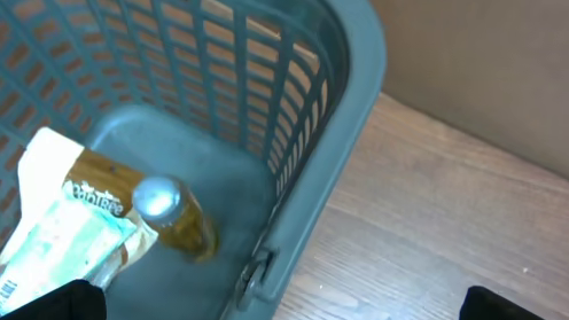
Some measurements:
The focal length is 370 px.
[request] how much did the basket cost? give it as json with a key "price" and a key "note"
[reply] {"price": null, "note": "can't tell the price from the photo"}
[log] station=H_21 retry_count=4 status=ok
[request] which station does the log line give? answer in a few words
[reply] station H_21
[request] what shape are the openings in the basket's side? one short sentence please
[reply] they're roughly rectangular slots set in a grid.
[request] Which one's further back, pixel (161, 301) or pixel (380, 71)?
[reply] pixel (161, 301)
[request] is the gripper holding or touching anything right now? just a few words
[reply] no, nothing in its grip
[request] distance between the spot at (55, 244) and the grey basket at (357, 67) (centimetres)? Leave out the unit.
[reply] 30.6
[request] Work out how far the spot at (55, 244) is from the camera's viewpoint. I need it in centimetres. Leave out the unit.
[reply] 32.7
